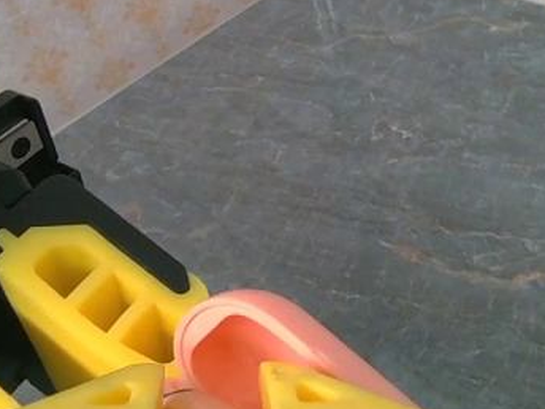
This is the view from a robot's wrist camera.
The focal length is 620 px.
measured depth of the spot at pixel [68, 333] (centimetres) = 11
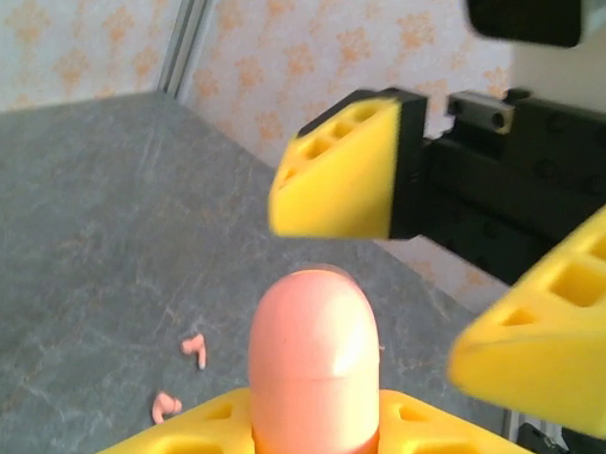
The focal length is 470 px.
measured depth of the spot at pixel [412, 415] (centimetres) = 8
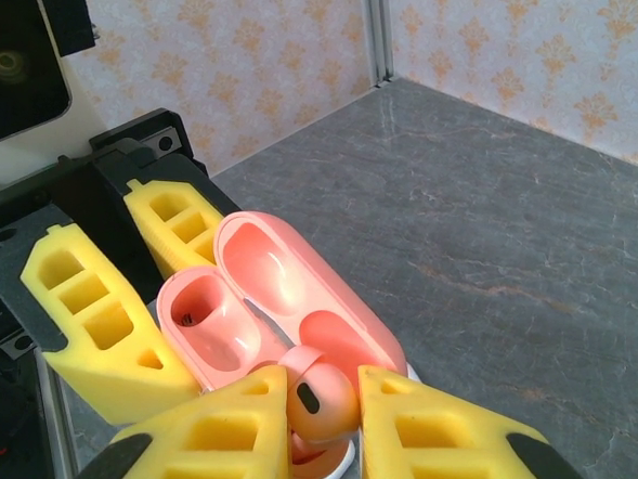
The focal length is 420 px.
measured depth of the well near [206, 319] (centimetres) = 11
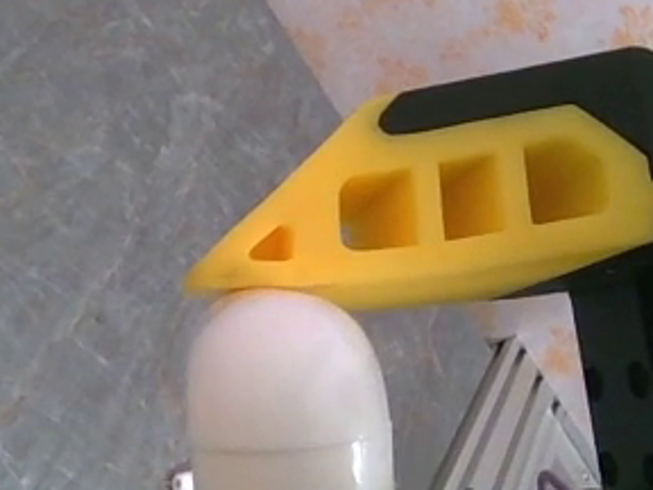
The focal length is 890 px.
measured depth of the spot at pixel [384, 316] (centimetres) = 66
